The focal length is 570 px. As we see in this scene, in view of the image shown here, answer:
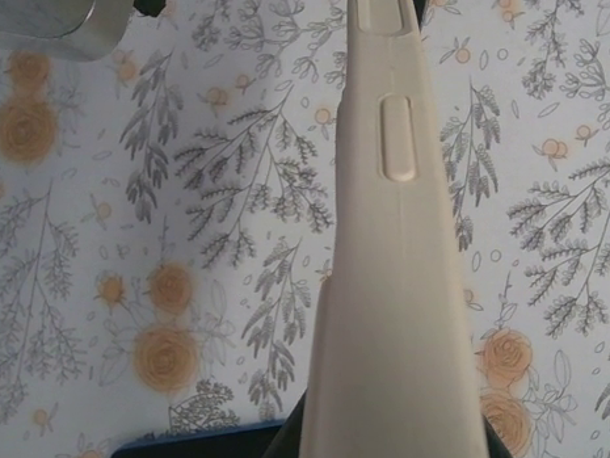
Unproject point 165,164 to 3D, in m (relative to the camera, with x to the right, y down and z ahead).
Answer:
(-0.084, -0.040, 0.359)

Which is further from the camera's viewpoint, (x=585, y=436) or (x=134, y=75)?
(x=134, y=75)

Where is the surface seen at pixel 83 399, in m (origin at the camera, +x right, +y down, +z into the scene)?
(-0.133, 0.103, 0.369)

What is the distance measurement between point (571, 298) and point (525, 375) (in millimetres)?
50

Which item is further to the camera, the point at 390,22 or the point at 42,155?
the point at 42,155

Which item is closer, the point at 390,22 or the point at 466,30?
the point at 390,22

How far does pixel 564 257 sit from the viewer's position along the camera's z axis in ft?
0.99

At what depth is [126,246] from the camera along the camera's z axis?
364mm

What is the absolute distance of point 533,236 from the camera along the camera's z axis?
30.7 cm

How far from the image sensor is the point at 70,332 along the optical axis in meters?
0.37

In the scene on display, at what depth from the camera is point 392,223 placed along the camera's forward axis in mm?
57

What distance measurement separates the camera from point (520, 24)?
1.017 feet

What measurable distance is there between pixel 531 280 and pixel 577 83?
115 millimetres

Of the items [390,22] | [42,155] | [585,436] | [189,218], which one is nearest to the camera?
[390,22]

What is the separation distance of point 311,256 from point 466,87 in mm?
134

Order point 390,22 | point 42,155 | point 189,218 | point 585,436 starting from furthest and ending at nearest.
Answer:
point 42,155, point 189,218, point 585,436, point 390,22

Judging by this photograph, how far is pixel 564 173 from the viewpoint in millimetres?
303

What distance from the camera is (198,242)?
353mm

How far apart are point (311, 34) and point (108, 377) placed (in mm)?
241

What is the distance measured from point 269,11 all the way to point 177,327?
19.9 centimetres

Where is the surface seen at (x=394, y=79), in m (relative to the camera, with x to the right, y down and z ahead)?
(0.012, -0.020, 0.074)

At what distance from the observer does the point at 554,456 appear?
0.993 ft

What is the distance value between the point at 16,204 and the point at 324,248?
201 millimetres
